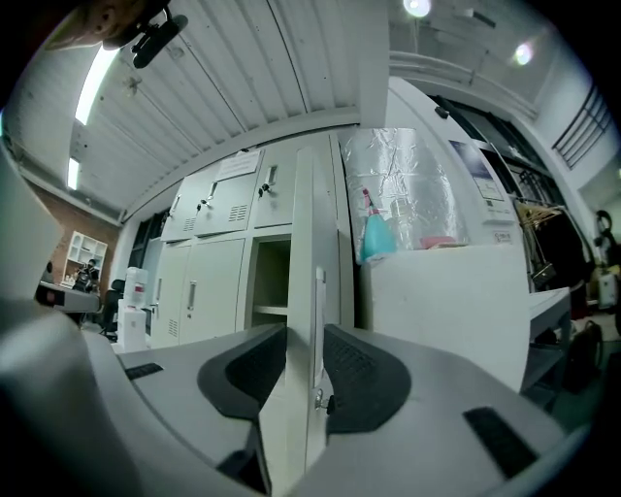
Between the point at (181, 322) and the blue bottle @ (376, 238), what's the distance?
A. 154.8 centimeters
B. 33.5 centimeters
C. 72.0 centimeters
D. 15.6 centimeters
C
So is the point at (249, 276) further from the camera than 20 centimeters, would you say?
A. No
B. Yes
B
Less than 20 centimeters from the camera: is that where the blue bottle @ (376, 238) is?
A. Yes
B. No
B
Find the distance between the point at (311, 135) and the white cabinet @ (437, 311).
A. 74.1 centimeters
B. 44.4 centimeters
A
Need depth of the white cabinet @ (437, 311) from the camera.
A. 6.6 centimeters
B. 12.1 centimeters
C. 21.9 centimeters
C
